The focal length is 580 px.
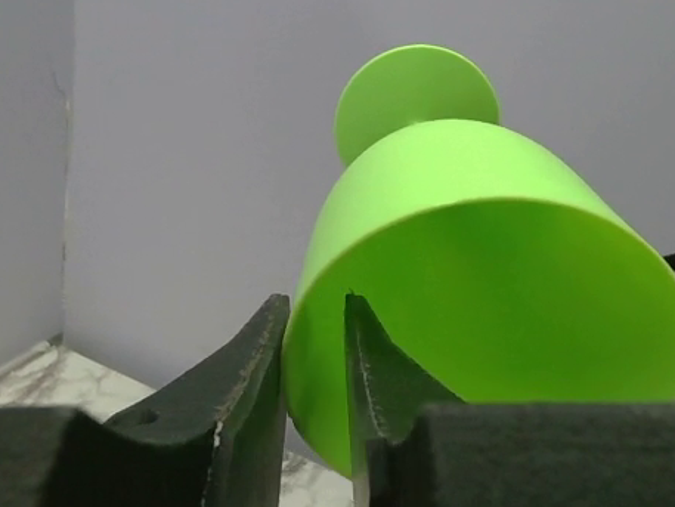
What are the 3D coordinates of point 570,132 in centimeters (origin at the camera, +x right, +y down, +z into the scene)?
(24.1, -12.5, 58.8)

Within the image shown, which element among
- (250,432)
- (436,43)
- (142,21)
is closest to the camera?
(250,432)

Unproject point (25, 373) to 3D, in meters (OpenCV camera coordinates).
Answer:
(-0.451, 0.173, 0.844)

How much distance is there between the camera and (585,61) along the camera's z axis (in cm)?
56.1

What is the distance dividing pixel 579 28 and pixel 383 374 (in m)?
0.565

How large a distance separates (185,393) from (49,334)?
96.4cm

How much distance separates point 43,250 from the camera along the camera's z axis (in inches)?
33.89

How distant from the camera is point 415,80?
247 millimetres

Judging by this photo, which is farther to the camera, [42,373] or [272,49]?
[42,373]

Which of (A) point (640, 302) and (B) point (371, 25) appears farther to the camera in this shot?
(B) point (371, 25)

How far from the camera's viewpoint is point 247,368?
0.322 feet

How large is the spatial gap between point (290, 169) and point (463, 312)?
576mm

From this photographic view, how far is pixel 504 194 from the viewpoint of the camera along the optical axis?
10.3 centimetres

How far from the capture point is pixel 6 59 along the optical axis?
687 millimetres

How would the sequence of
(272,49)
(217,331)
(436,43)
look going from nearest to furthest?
1. (436,43)
2. (272,49)
3. (217,331)

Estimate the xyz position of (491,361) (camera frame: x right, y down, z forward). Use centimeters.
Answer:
(4.2, 3.0, 16.0)

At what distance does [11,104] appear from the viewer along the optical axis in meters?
0.716

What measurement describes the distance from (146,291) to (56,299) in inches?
6.82

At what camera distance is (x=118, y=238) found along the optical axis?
85.6cm

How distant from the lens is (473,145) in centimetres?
13.0

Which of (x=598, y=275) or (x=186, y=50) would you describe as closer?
(x=598, y=275)

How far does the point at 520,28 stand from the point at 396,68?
39.0 cm

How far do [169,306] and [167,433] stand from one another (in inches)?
32.62
